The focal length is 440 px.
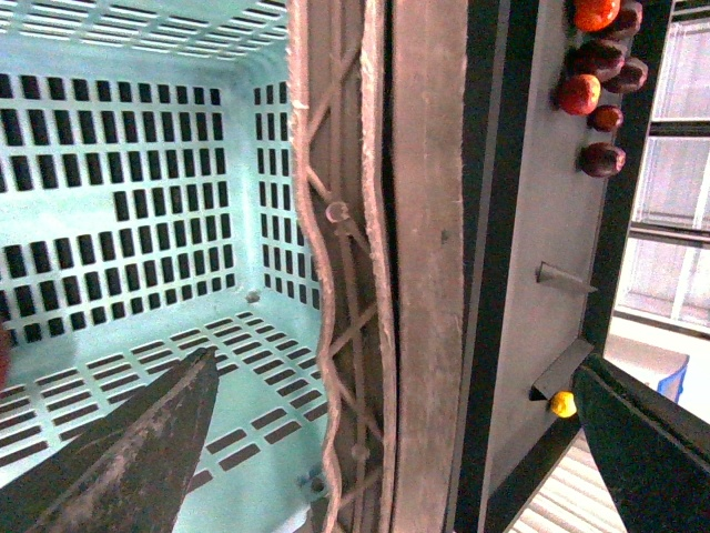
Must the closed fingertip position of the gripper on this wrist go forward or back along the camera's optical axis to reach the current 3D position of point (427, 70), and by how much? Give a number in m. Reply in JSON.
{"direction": "back", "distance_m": 0.029}

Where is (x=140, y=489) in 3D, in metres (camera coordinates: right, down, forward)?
(-0.034, 0.035, 0.071)

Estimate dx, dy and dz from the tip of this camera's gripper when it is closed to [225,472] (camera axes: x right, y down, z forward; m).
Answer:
(-0.078, 0.087, 0.136)

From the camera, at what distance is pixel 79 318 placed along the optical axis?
31.7 centimetres

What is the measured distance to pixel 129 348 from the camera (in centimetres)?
33.8

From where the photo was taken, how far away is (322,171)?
3.11 inches

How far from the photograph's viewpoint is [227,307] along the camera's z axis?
0.396m

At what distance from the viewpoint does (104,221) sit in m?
0.315

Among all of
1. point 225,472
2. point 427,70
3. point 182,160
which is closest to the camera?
point 427,70

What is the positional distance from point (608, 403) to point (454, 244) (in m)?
0.046

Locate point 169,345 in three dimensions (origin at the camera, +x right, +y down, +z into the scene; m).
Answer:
(-0.144, 0.057, 0.343)

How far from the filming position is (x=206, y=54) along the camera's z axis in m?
0.312

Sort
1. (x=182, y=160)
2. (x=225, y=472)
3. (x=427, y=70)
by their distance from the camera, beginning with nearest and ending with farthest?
(x=427, y=70) → (x=225, y=472) → (x=182, y=160)

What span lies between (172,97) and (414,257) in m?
0.308

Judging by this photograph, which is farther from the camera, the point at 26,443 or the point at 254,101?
the point at 254,101

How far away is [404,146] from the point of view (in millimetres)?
77

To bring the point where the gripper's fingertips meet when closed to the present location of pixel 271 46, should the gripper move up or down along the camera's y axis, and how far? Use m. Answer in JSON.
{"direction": "up", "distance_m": 0.175}

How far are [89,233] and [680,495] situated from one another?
34.4 cm

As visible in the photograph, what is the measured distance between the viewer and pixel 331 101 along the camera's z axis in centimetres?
7.5

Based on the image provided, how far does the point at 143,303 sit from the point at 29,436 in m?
0.120

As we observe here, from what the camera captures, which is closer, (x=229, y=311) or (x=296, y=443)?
(x=296, y=443)

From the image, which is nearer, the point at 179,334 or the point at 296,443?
the point at 296,443

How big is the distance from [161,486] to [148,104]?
30.6 cm

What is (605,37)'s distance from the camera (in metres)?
0.881

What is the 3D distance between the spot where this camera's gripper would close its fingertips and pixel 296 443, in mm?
182

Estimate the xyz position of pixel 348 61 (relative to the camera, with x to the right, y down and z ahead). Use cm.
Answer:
(-0.1, -3.5, 7.3)
